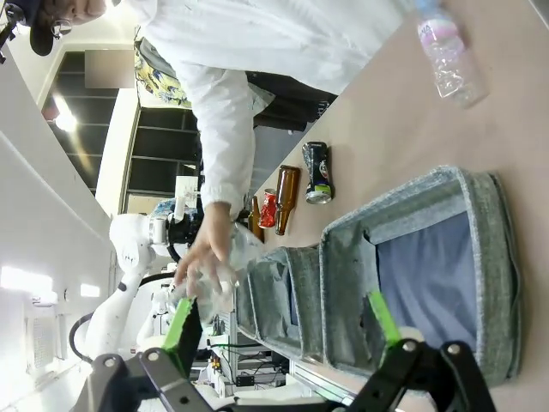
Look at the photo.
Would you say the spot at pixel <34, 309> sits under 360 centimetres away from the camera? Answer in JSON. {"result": true}
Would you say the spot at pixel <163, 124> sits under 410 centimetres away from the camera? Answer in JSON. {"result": false}
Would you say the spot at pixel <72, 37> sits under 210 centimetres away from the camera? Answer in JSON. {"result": false}
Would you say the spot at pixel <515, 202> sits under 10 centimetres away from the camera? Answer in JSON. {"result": false}
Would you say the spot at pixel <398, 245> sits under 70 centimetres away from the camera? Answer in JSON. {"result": true}
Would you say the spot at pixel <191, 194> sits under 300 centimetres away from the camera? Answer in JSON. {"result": false}
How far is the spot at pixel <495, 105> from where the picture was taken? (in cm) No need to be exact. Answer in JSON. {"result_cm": 27}
